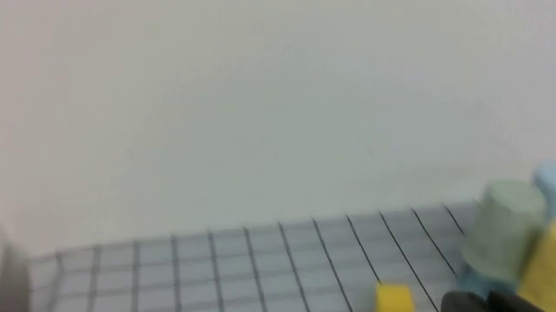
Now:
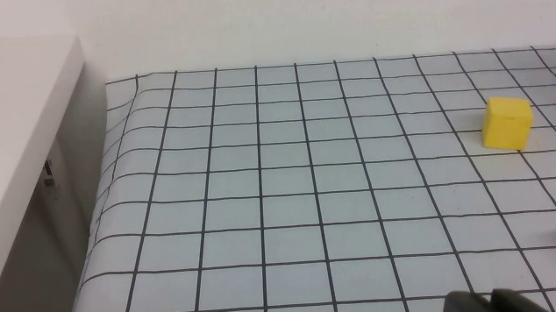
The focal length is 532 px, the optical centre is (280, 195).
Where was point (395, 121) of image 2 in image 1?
[301, 301]
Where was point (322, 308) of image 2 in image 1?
out of view
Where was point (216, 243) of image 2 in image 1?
out of view
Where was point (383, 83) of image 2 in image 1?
[290, 257]
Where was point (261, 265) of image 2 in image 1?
out of view
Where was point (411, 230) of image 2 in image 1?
out of view
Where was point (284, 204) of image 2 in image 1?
out of view
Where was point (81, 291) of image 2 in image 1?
out of view
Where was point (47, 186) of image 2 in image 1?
out of view
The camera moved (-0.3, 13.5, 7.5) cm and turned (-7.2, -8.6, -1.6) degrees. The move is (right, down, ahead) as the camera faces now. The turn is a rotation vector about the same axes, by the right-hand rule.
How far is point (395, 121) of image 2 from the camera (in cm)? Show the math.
In image 1: (301, 301)
Lens distortion: small
With the camera's turn undone = (301, 301) rotated by (7.2, 8.6, 1.6) degrees = (379, 236)
Disparity in y = 236 - 121 = 115 px
Pixels from centre = 236 - 195 = 41 px
Depth = (focal length · move down - pixels from centre · move ahead) / disparity = (532 · 13.5 - 41 · 7.5) / 115 = (7182 - 307.5) / 115 = 6874.5 / 115 = 59.8 cm
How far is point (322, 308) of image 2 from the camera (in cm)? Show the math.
In image 1: out of view, so can't triangulate
Depth ≈ 39.9 cm
